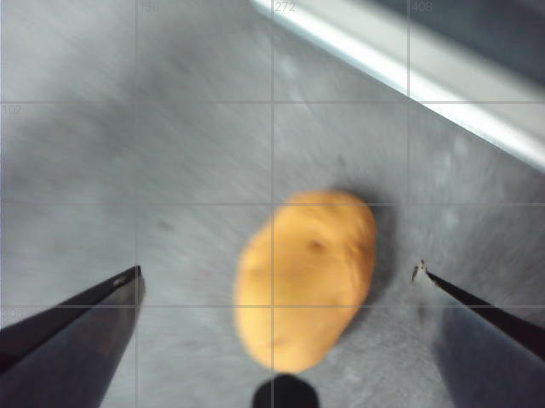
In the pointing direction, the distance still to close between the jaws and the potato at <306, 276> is 0.04 m.
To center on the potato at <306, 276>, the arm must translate right.
